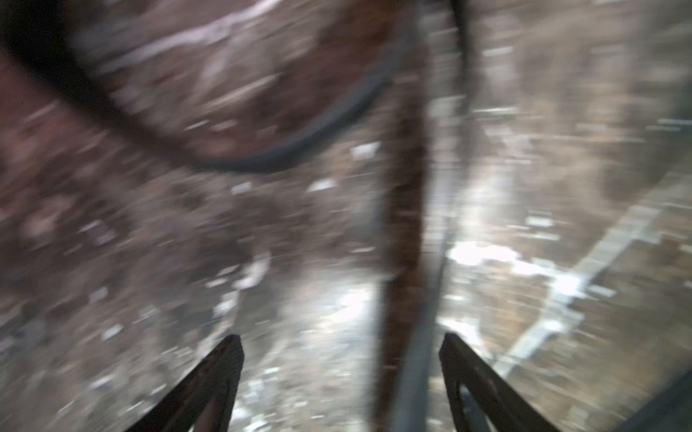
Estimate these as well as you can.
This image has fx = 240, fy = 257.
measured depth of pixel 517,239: 6in.
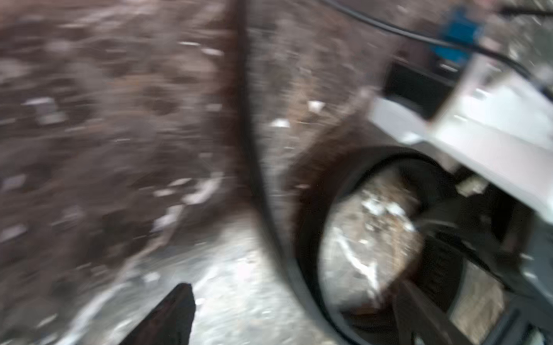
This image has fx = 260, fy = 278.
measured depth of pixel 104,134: 5in.
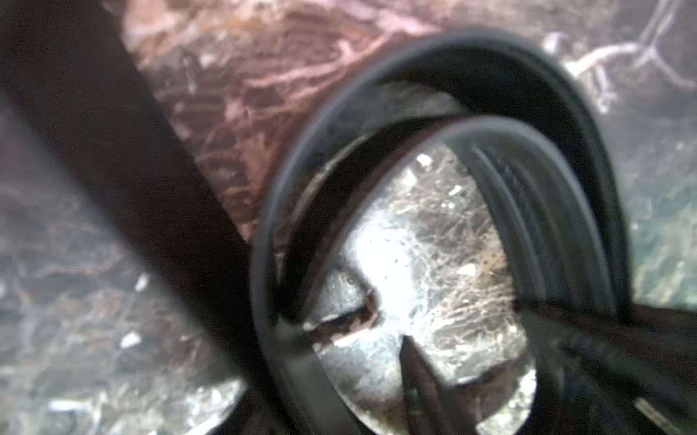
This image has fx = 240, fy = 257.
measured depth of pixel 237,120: 3in.
